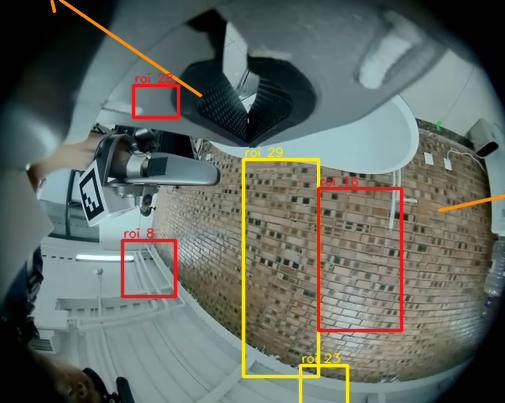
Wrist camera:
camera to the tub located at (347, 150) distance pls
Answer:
592 mm.
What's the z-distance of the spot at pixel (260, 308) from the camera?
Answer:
844 mm.
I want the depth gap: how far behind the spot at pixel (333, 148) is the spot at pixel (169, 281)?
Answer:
907 mm.
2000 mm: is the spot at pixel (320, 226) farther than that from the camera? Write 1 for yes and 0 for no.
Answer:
0
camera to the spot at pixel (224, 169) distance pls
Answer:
1350 mm.
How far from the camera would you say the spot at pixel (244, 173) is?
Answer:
1180 mm.
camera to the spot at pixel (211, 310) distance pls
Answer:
1131 mm.
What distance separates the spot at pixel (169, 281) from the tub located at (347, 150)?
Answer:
2744 mm.
